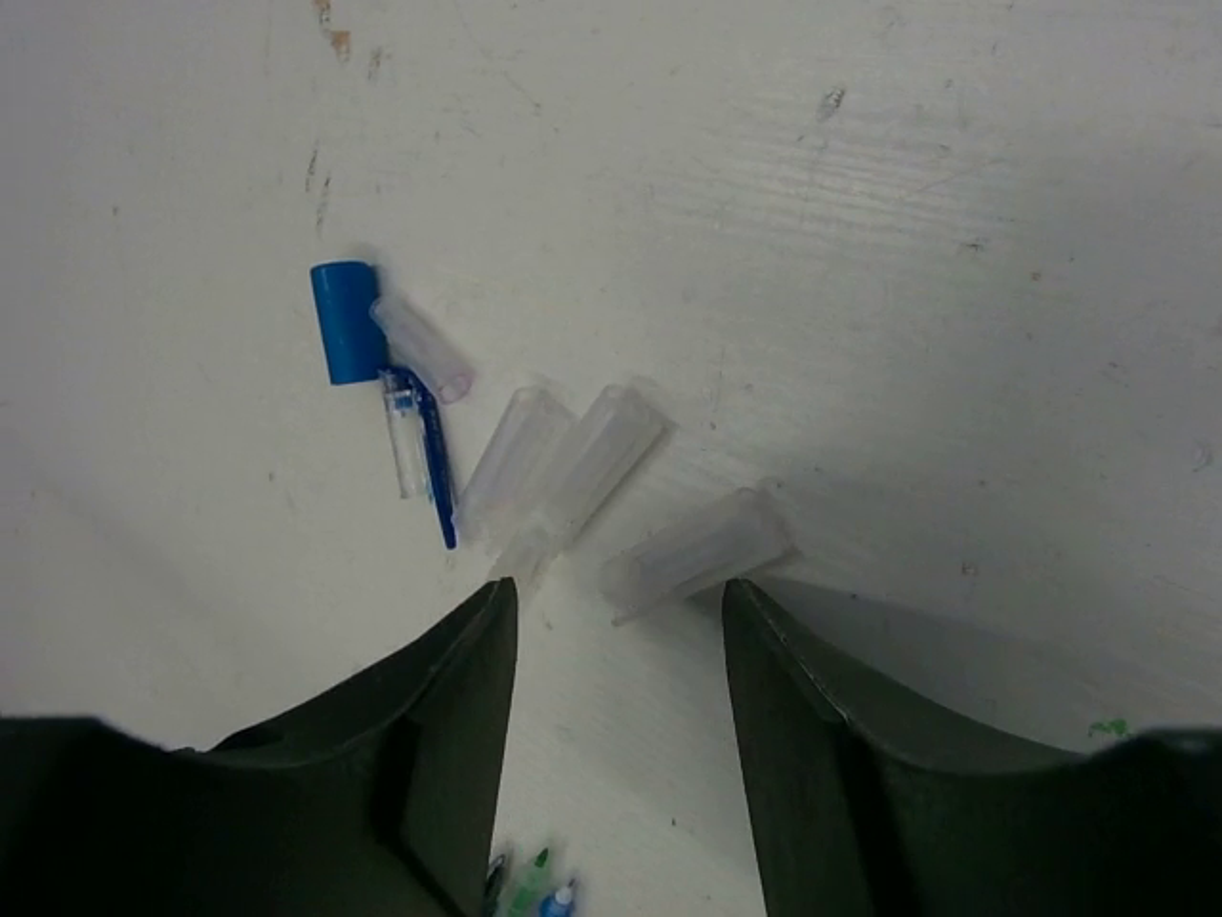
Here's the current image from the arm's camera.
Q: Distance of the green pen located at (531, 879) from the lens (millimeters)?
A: 203 mm
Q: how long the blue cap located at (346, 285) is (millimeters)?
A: 30 mm
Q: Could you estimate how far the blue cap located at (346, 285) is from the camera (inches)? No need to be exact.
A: 8 in
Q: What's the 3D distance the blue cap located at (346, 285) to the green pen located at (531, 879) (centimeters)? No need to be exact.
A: 17 cm
